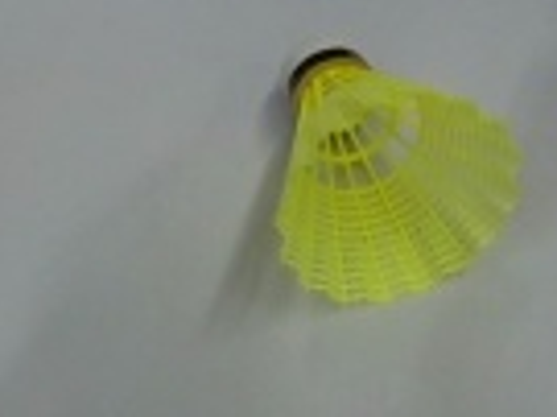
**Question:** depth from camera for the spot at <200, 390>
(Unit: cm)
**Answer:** 23.3

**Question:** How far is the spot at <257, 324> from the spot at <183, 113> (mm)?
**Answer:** 79

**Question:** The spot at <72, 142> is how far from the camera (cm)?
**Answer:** 28.2

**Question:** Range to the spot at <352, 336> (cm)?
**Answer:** 24.0

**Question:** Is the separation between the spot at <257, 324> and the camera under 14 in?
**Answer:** Yes

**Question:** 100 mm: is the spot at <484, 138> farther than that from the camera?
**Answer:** Yes

